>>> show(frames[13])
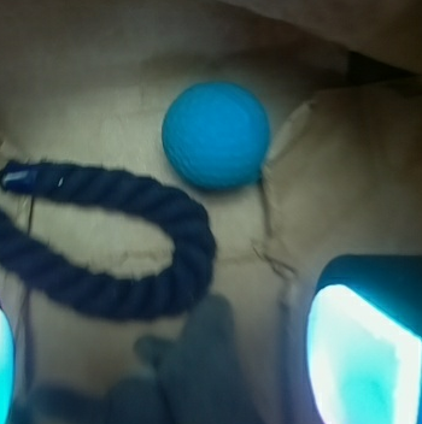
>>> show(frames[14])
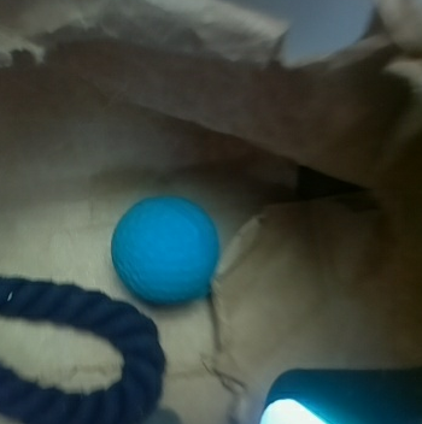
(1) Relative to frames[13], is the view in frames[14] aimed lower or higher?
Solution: higher
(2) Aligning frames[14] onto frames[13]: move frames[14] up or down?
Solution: up
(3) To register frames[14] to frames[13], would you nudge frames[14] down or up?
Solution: up
